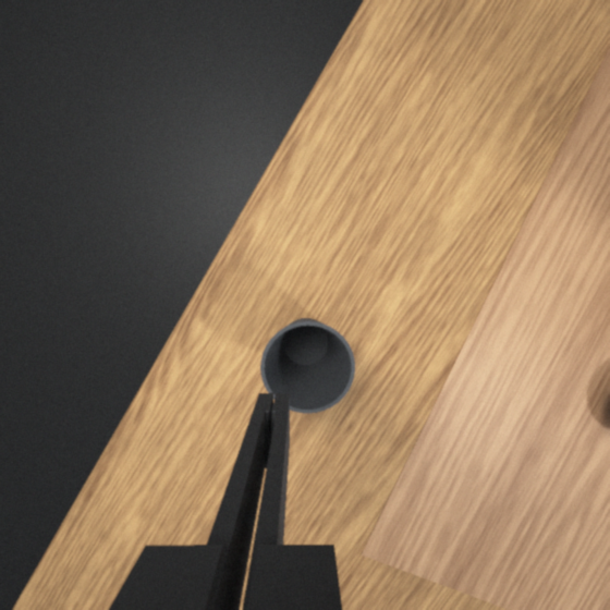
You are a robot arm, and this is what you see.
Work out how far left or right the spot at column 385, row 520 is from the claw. 10.4 centimeters to the right, roughly.
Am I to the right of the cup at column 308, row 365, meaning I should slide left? no
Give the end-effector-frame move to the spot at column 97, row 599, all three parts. To get to the spot at column 97, row 599: 21.6 centimeters to the left, 29.8 centimeters down and 19.4 centimeters forward.
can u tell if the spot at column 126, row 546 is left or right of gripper Left, I think.
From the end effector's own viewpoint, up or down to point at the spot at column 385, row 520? Camera frame says down.
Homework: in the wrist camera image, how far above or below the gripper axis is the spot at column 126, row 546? Estimate: 23.3 centimeters down.
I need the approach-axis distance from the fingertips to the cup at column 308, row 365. 18.1 centimeters ahead.
